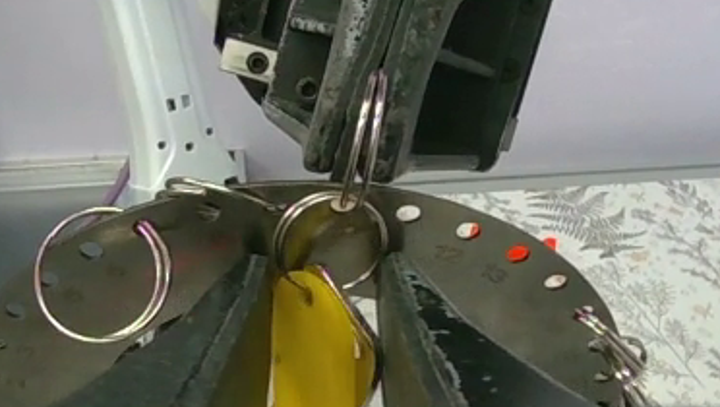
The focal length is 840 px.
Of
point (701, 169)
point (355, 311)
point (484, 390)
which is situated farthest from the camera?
point (701, 169)

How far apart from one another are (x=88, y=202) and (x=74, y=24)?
0.175 meters

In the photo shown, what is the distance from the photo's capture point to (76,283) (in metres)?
0.138

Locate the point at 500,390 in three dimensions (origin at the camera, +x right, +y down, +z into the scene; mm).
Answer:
(14, 19, 87)

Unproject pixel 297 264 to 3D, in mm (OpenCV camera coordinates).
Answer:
(-11, 10, 138)

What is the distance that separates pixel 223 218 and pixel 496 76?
0.294 feet

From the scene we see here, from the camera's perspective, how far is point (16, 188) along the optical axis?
2.747 ft

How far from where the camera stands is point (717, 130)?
989 millimetres

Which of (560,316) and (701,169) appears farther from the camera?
(701,169)

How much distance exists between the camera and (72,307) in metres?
0.138

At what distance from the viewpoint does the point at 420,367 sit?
0.306 feet

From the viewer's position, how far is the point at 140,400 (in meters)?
0.082

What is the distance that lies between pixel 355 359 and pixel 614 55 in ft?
2.770

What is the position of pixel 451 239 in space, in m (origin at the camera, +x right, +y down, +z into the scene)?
(0.015, 0.006, 0.142)

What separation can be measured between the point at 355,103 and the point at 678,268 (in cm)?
68.5

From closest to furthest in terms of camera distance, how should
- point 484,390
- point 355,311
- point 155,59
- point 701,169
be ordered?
point 484,390 → point 355,311 → point 155,59 → point 701,169

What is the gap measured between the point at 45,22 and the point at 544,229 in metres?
0.522

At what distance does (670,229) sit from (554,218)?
0.109 m

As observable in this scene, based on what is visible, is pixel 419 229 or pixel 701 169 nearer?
pixel 419 229

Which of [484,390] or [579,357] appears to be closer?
[484,390]

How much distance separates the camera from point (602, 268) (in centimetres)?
75.6

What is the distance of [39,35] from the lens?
31.64 inches

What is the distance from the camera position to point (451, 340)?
0.332 feet
